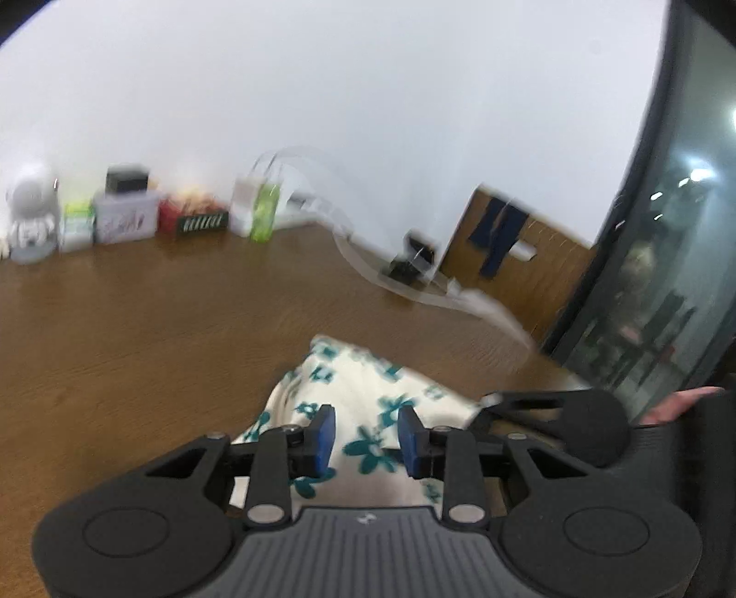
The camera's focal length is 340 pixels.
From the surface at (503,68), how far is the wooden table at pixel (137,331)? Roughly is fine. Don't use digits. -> One hundred thirty-two centimetres
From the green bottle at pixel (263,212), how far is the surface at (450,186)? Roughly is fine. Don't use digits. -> Eighty-six centimetres
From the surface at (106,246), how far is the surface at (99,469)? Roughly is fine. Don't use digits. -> Thirty-six centimetres
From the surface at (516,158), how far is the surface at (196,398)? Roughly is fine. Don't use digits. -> One hundred twenty centimetres
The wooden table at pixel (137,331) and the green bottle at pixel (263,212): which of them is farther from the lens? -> The green bottle
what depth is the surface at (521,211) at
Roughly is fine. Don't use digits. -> Eighty-four centimetres
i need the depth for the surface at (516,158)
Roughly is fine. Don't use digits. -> One hundred one centimetres
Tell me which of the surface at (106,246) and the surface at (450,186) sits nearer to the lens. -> The surface at (106,246)
